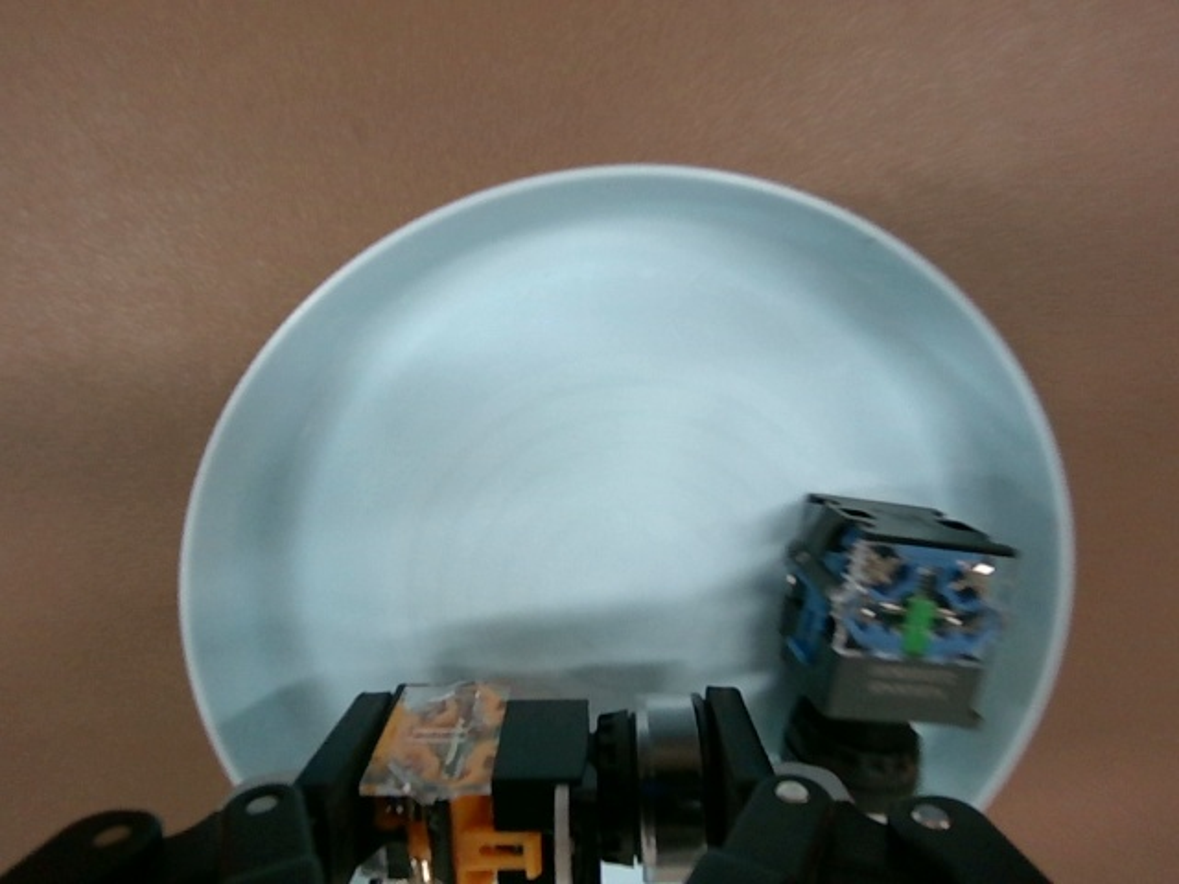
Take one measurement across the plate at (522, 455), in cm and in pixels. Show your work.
Physical span ~ 17.2 cm
Edge pixels: (201, 465), (1064, 493)
Span in pixels = sqrt((1064 - 201)**2 + (493 - 465)**2) = 863 px
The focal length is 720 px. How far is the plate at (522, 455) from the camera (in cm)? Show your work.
Depth = focal length * physical span / span in pixels = 720 * 17.2 / 863 = 14.3 cm
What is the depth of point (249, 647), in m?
0.154
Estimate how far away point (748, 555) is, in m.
0.163
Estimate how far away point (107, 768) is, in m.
0.173
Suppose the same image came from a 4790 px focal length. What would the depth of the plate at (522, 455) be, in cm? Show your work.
Depth = focal length * physical span / span in pixels = 4790 * 17.2 / 863 = 95.5 cm
